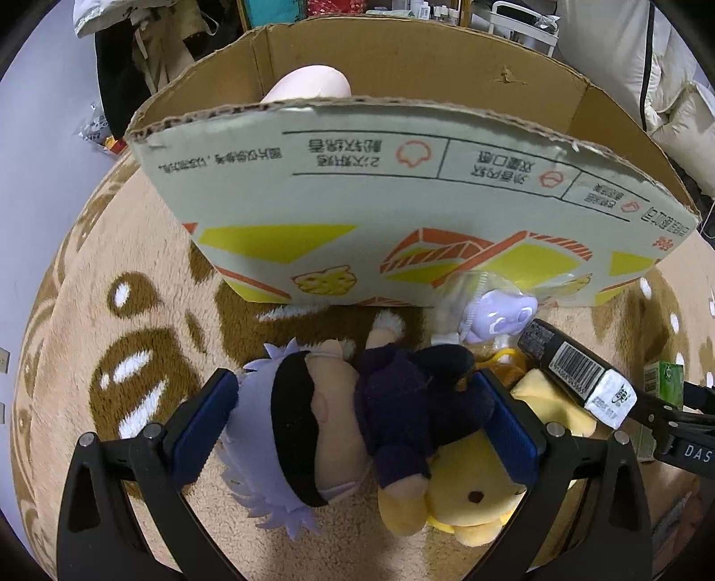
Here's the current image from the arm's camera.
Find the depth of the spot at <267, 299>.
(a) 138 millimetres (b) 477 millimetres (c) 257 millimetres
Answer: a
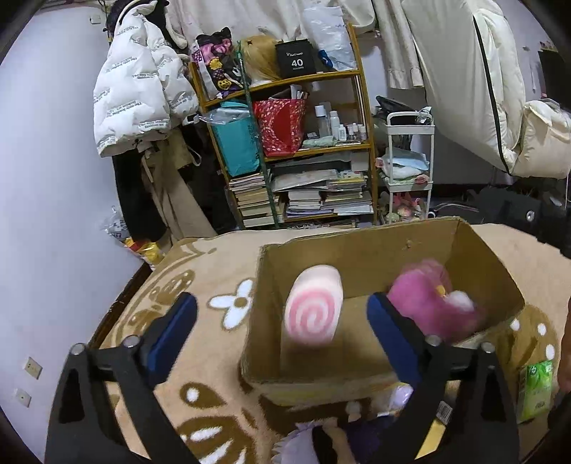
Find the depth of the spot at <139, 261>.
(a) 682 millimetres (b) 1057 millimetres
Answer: b
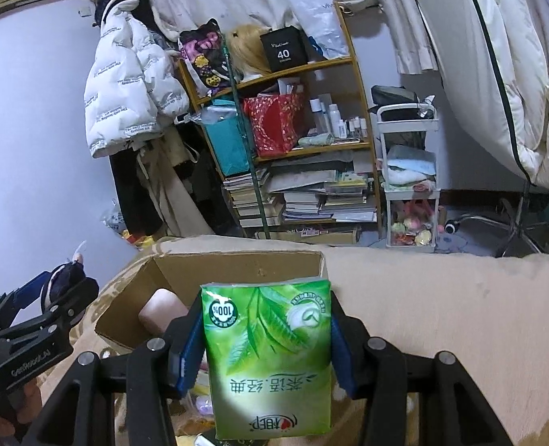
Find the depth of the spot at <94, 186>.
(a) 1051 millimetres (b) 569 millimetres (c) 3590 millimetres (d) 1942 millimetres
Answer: a
